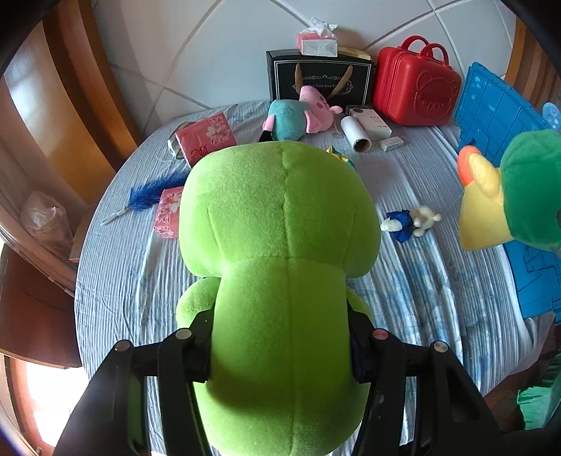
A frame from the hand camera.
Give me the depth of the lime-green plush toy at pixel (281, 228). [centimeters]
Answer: 9 centimeters.
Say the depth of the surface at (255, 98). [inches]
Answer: 23 inches.
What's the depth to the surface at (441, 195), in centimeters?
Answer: 37 centimeters.
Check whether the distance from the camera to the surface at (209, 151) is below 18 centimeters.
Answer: No.
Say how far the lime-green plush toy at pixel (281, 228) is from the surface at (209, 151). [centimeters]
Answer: 39 centimeters.
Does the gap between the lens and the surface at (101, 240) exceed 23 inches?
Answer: No.
